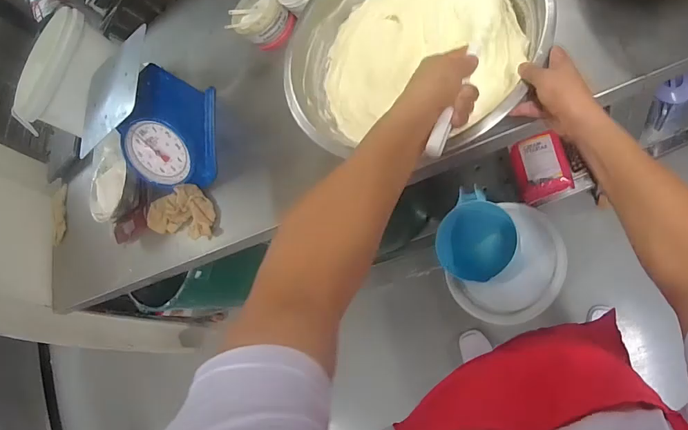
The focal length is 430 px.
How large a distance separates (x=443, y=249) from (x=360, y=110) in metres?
0.359

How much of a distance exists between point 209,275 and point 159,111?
0.436m

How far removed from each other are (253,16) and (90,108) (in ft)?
1.402

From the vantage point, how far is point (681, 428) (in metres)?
0.169

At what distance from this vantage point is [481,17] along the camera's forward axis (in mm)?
512

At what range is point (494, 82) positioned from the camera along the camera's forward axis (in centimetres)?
52.6

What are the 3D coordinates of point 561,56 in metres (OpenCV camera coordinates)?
(0.240, -0.174, 0.402)

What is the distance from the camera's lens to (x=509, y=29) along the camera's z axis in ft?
1.727

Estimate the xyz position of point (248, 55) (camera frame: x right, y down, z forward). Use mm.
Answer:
(-234, -361, 925)

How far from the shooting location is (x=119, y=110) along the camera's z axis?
712 millimetres

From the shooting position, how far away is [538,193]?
1122mm

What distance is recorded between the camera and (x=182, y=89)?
0.875m

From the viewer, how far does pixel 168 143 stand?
84.0cm

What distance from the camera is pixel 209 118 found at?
93.1cm

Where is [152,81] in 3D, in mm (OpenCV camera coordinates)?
(-414, -260, 795)

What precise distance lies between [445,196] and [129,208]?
3.031 feet
